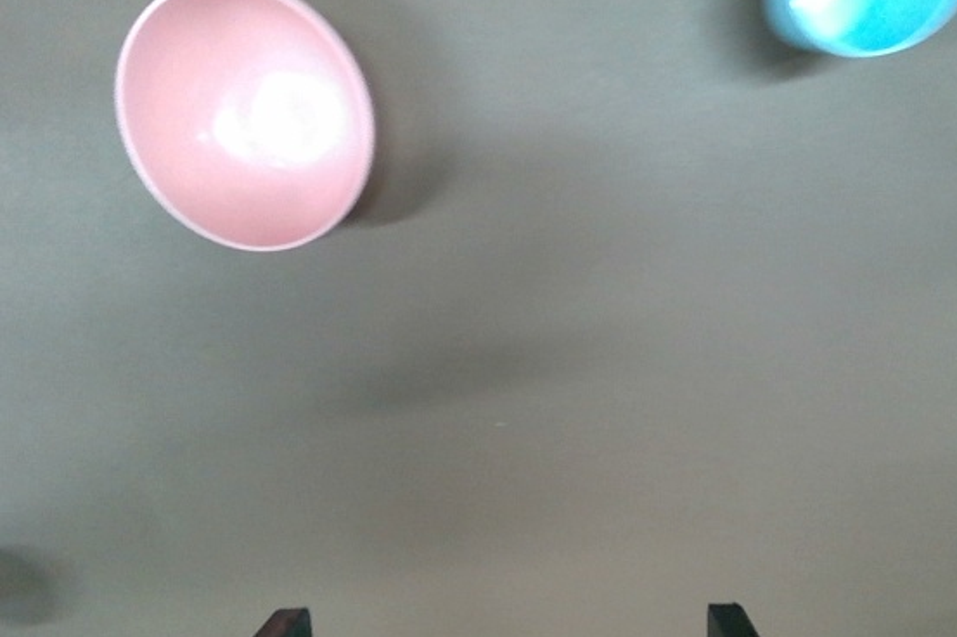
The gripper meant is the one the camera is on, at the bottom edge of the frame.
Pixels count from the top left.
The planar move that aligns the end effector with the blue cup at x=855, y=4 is 0.172 m right and 0.232 m up.
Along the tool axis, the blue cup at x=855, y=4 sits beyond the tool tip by 0.218 m.
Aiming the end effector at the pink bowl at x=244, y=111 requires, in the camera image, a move up.
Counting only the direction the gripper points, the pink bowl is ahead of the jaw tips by 0.242 m.
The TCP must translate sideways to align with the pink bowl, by 0.167 m left.
